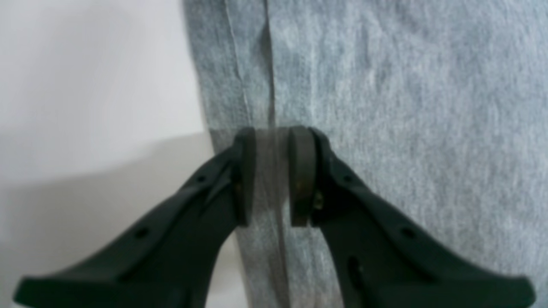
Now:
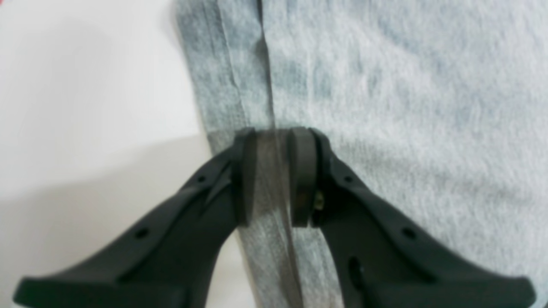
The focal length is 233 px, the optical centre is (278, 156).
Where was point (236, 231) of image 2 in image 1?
hidden
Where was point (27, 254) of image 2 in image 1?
[49, 202]
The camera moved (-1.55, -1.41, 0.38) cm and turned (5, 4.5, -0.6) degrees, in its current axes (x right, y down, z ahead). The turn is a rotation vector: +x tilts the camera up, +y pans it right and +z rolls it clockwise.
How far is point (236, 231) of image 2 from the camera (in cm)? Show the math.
In image 1: hidden, so can't triangulate
Depth by eye ≈ 12.0 cm
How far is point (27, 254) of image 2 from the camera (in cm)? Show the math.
In image 1: (49, 202)
Lens distortion: too large to triangulate
Depth by eye ≈ 11.8 cm
